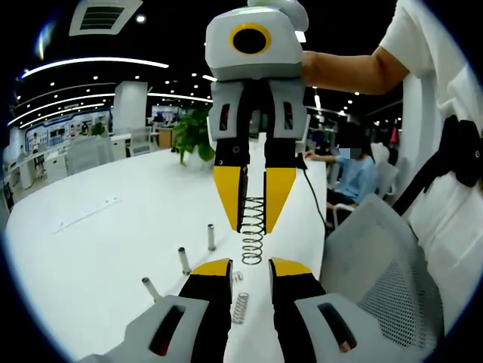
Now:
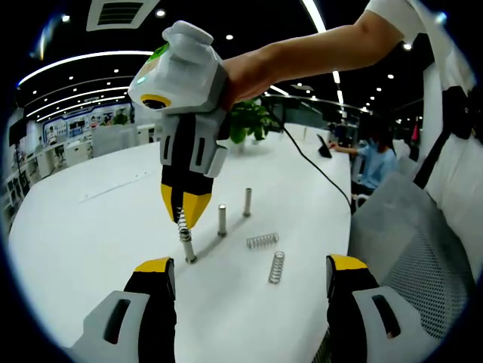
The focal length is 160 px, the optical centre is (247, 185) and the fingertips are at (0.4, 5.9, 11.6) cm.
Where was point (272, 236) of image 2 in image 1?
[236, 273]
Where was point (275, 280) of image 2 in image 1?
[239, 320]
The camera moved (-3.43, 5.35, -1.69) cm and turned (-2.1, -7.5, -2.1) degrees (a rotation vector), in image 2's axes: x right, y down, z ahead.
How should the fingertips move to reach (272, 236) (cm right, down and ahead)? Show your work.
Same point in image 1: (236, 273)
Lens distortion: too large to triangulate
Depth ≈ 26.8 cm
Right of the camera ≈ 4.3 cm
Down from the camera ≈ 8.9 cm
From the fingertips = (right, down, depth) - fingertips = (4.3, 8.9, 26.8) - (0.4, 5.9, 11.6) = (3.9, 3.0, 15.2) cm
Between the fingers? no
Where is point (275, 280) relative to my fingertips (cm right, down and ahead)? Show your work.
Same point in image 1: (239, 320)
Lens distortion: too large to triangulate
Depth ≈ 18.7 cm
Right of the camera ≈ 3.7 cm
Down from the camera ≈ 12.8 cm
From the fingertips = (right, down, depth) - fingertips = (3.7, 12.8, 18.7) - (0.4, 5.9, 11.6) = (3.3, 6.9, 7.1) cm
Between the fingers? no
